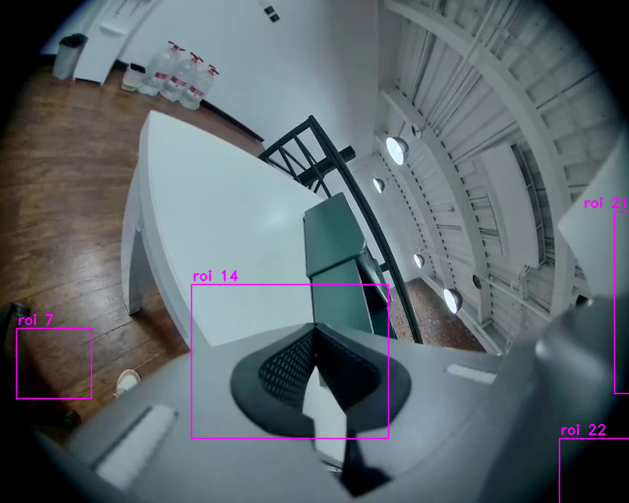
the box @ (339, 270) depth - 0.5 feet
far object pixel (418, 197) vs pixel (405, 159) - pixel (418, 197)
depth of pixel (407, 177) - 9.9 feet
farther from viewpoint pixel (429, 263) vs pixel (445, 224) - pixel (429, 263)
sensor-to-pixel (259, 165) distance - 0.6 feet
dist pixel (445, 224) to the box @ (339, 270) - 12.5 feet
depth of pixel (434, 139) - 5.0 feet
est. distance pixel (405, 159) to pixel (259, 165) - 8.3 feet
